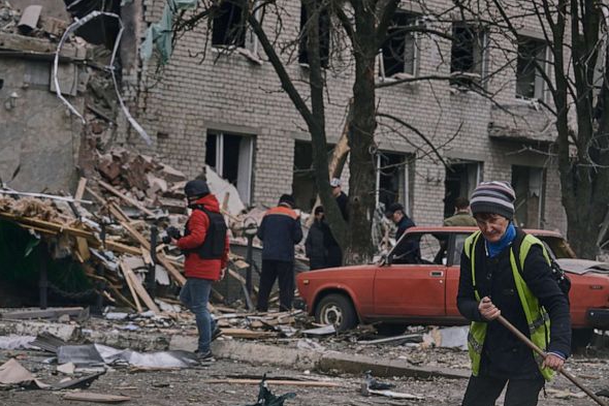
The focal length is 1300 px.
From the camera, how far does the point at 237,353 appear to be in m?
14.0

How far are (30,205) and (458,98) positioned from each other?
15.1m

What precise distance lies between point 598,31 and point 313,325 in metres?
6.64

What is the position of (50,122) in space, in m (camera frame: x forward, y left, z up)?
(23.19, 4.54, 1.44)

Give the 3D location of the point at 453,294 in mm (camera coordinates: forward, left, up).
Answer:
(15940, -1834, -1130)

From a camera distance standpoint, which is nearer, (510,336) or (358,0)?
(510,336)

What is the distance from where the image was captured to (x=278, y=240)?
1849 cm

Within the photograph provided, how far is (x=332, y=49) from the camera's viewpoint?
20898mm

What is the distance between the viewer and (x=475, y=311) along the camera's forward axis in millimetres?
6427

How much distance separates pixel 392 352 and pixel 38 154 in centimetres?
1018

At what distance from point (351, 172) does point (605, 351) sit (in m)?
4.51

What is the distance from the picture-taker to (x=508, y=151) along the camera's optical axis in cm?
3145

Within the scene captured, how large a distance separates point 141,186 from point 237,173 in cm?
382

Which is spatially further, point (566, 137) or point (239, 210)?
point (239, 210)

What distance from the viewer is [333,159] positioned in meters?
23.6

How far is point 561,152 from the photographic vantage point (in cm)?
2003

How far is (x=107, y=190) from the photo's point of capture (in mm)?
23039

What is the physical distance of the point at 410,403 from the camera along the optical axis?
11.0m

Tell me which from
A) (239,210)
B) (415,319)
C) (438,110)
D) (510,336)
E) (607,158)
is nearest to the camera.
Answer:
(510,336)

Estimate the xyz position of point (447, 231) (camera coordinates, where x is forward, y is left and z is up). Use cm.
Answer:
(1607, -177, -36)

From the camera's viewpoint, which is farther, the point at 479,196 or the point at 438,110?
the point at 438,110

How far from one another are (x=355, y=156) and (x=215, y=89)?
28.0 ft

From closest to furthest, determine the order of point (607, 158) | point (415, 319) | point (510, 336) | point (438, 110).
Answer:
point (510, 336) < point (415, 319) < point (607, 158) < point (438, 110)
